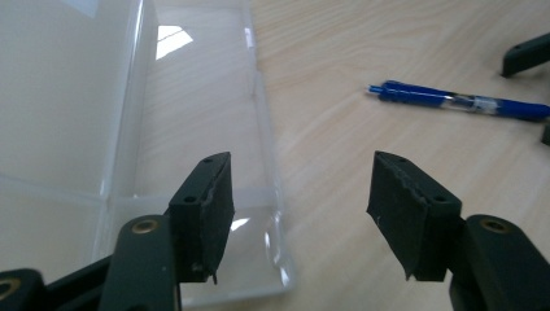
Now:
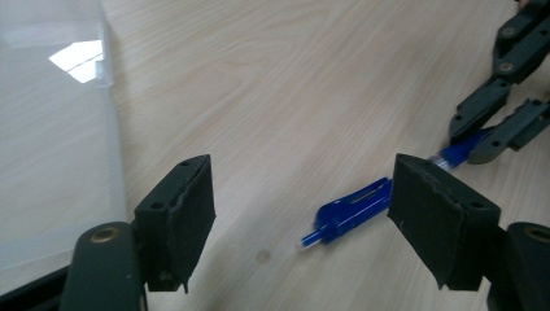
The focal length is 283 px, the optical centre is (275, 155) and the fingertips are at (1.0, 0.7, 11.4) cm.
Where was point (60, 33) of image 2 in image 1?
[208, 17]
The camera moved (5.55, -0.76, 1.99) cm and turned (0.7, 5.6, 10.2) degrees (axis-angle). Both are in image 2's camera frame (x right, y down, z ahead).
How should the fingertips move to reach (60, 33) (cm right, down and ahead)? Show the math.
Same point in image 1: (208, 17)
Lens distortion: small
Corrected for the turn = (208, 17) rotated by (-0.7, -5.6, -10.2) degrees = (155, 34)
Disparity in x = 155 - 60 = 95 px
Pixels from centre = 155 - 275 = -120 px
Depth = (focal length * move right - pixels from centre * move ahead) / disparity = (283 * 5.55 - (-120) * 1.99) / 95 = (1570.65 - (-238.8)) / 95 = 1809.45 / 95 = 19.0 cm
Right of the camera ≈ -14.6 cm
Down from the camera ≈ -8.4 cm
Offset = (right, down, depth) - fingertips = (-14.6, -8.4, 19.0) - (1.0, 0.7, 11.4) = (-15.6, -9.1, 7.6) cm
Would the fingertips close on that exact spot? no
